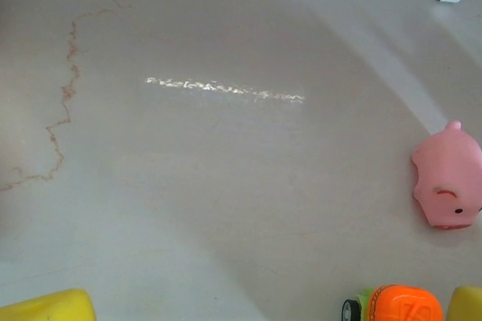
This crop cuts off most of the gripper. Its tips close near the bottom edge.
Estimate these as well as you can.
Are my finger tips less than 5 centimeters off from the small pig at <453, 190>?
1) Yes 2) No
2)
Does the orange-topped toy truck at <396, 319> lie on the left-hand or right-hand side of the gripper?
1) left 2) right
2)
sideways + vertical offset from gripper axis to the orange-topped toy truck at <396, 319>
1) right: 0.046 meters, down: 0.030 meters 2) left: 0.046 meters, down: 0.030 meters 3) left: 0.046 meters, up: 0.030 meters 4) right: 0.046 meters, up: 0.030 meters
1)
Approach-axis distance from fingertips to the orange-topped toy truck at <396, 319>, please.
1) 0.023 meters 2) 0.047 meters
1)
